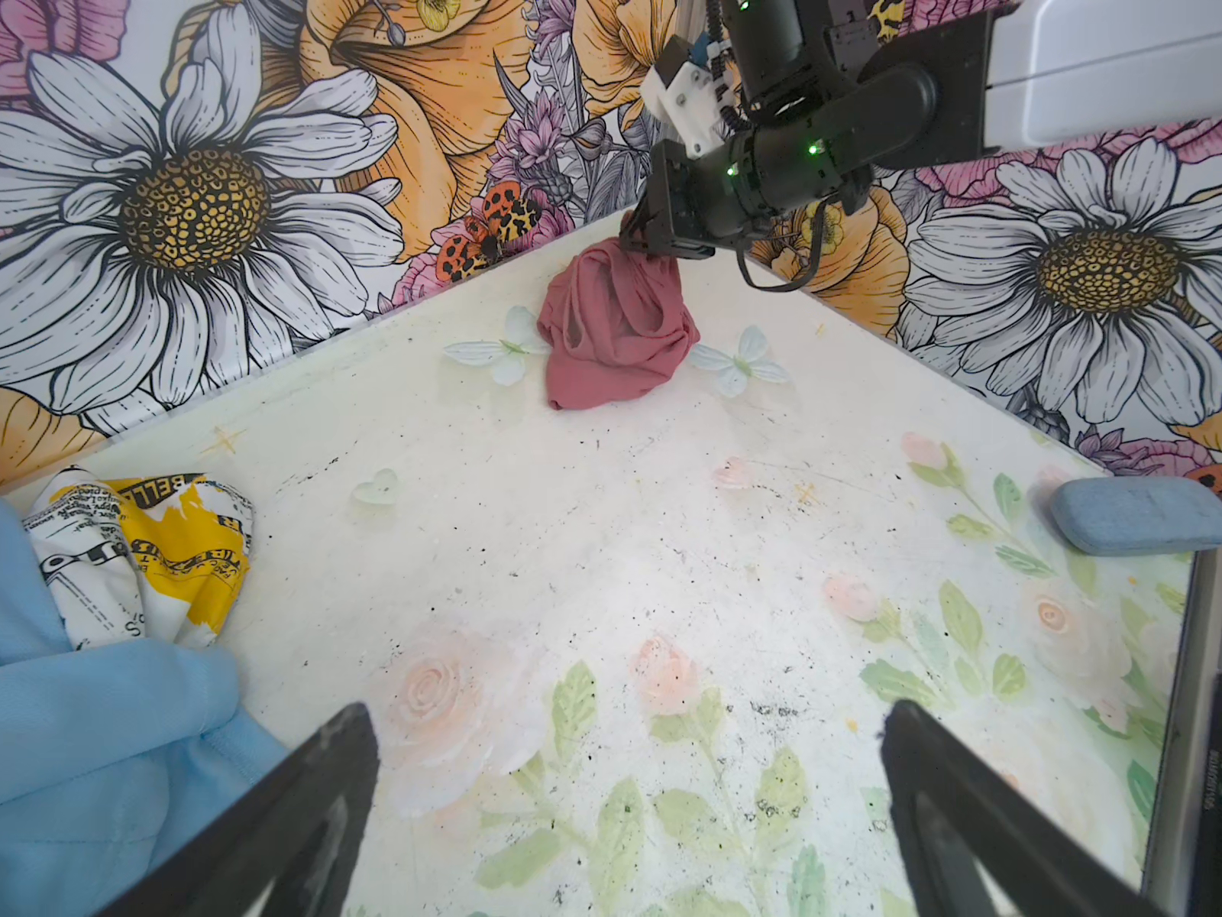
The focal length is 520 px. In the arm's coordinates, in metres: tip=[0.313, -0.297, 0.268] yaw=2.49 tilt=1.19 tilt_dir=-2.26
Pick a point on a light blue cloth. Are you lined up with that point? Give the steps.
Light blue cloth: pixel (82, 756)
Where the gripper would land if it went straight down: (585, 869)
Error right in the picture ≈ -0.225 m
Error up in the picture ≈ 0.032 m
Picture right, in the arm's axes = (cos(yaw), sin(yaw)) = (cos(2.49), sin(2.49)) = (-0.795, 0.606)
Picture up, in the arm's axes = (-sin(yaw), cos(yaw)) = (-0.606, -0.795)
Move = error right × picture right + error up × picture up = -0.225 × (-0.795, 0.606) + 0.032 × (-0.606, -0.795) = (0.159, -0.162) m
Target = tip + move = (0.313, -0.297) + (0.159, -0.162) = (0.472, -0.459) m
Distance to move = √(0.159² + (-0.162)²) = 0.227 m
Lined up (within 0.02 m)? 0.227 ≥ 0.02, so no
